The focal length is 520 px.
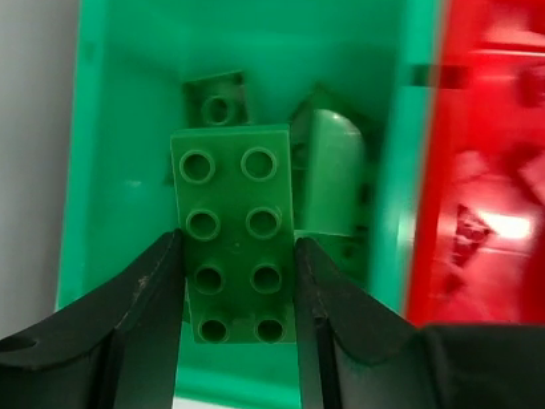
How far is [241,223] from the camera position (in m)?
0.14

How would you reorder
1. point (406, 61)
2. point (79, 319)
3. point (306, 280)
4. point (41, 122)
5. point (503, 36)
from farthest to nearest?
1. point (41, 122)
2. point (503, 36)
3. point (406, 61)
4. point (306, 280)
5. point (79, 319)

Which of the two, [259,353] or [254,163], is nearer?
[254,163]

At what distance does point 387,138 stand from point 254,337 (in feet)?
0.24

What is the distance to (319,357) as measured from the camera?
8.0 centimetres

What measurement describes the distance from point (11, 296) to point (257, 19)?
0.24 meters

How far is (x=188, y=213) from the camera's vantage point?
0.14 meters

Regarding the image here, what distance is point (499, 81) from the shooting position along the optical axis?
0.716ft

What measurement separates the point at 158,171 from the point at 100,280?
0.06 metres

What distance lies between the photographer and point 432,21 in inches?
6.03

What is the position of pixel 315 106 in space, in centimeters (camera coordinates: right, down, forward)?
(1.8, -4.2, 22.3)

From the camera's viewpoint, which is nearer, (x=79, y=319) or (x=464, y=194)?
(x=79, y=319)

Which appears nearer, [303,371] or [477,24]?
[303,371]

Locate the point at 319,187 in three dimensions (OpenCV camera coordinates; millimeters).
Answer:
(19, -7, 207)

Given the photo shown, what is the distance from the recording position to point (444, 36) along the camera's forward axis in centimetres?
15.3

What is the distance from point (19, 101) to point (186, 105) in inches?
5.25

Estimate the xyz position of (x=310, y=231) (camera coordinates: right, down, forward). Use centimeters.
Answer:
(1.5, 1.1, 20.9)

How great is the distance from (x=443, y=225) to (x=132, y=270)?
9.5cm

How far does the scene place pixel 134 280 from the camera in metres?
0.11

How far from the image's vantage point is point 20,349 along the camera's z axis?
0.230 feet

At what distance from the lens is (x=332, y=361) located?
0.218ft

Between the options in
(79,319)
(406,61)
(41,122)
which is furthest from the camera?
(41,122)

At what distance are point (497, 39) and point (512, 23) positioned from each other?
1.02 inches
